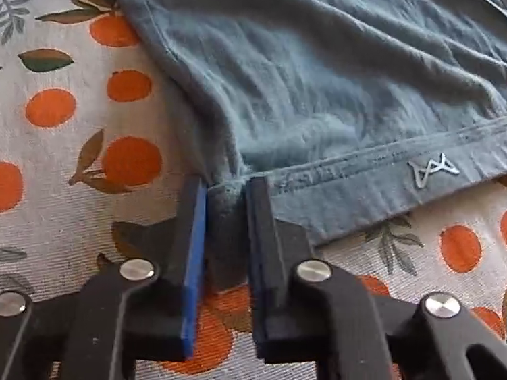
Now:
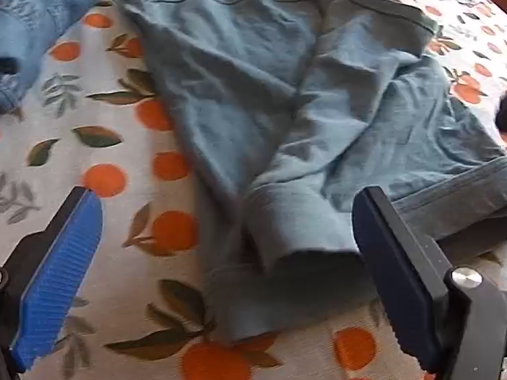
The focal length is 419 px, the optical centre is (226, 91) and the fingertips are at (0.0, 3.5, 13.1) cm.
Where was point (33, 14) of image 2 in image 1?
out of view
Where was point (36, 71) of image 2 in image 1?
out of view
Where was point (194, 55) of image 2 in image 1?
out of view
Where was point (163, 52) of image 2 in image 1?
out of view
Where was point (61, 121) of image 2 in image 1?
[6, 47]
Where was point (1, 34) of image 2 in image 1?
out of view
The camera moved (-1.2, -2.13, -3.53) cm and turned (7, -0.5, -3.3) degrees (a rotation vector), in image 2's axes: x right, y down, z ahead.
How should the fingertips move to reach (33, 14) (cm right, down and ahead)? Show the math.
In image 1: out of view, so can't triangulate
Depth ~ 18.4 cm
Right of the camera ~ -9.3 cm
Down from the camera ~ -3.7 cm
Offset = (right, down, depth) - fingertips = (-9.3, -3.7, 18.4) - (0.0, 3.5, 13.1) = (-9.3, -7.2, 5.3) cm
Would the fingertips close on that exact spot? no
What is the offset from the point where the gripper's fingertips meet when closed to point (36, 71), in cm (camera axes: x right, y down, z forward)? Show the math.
In image 1: out of view, so can't triangulate
Depth ~ 22.3 cm
Right of the camera ~ -10.9 cm
Down from the camera ~ -1.2 cm
Offset = (right, down, depth) - fingertips = (-10.9, -1.2, 22.3) - (0.0, 3.5, 13.1) = (-10.9, -4.7, 9.2) cm
Would the fingertips close on that exact spot? no
